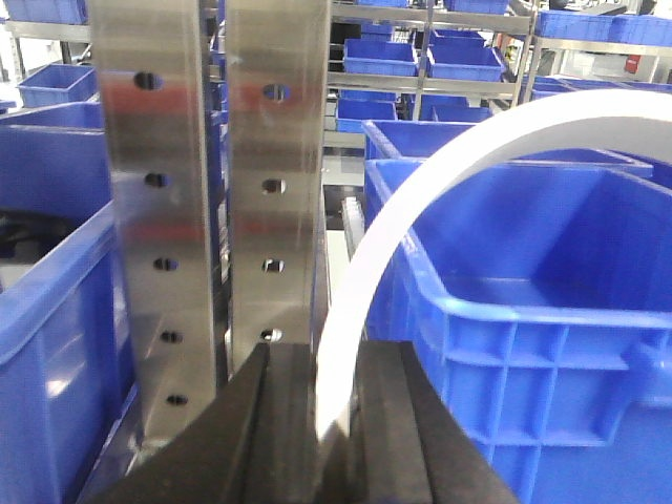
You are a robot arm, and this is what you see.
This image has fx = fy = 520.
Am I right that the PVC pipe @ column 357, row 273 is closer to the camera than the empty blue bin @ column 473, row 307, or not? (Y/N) Y
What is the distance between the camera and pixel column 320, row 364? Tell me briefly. About 10.5 cm.
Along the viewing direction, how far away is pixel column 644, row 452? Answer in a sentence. I'd say 30.0 cm.
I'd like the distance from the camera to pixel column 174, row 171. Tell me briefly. 25.9 cm.
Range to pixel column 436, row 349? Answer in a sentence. It's roughly 29.0 cm from the lens.
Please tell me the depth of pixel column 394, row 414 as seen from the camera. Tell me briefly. Somewhere near 8.7 cm.
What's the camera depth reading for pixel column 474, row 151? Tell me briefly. Depth: 12.0 cm.
